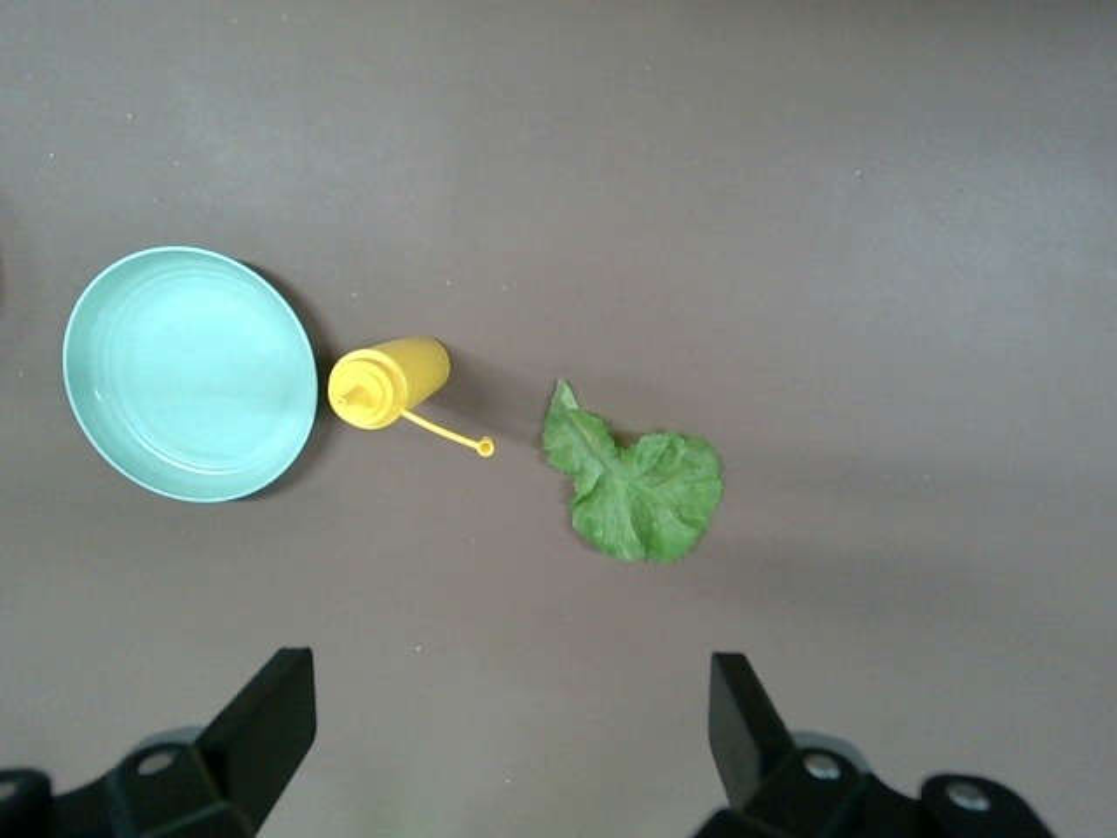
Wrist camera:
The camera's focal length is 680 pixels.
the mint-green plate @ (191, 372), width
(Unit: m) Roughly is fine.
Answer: I'd estimate 0.20 m.
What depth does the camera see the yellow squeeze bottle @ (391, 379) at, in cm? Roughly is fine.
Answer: The yellow squeeze bottle @ (391, 379) sits about 39 cm away.
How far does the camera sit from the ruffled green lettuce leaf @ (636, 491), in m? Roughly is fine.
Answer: It's roughly 0.54 m from the lens.
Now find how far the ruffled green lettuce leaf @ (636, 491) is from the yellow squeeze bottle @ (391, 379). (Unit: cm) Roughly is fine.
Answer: About 23 cm, straight-line.
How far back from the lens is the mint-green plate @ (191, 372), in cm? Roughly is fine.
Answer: The mint-green plate @ (191, 372) sits about 54 cm away.
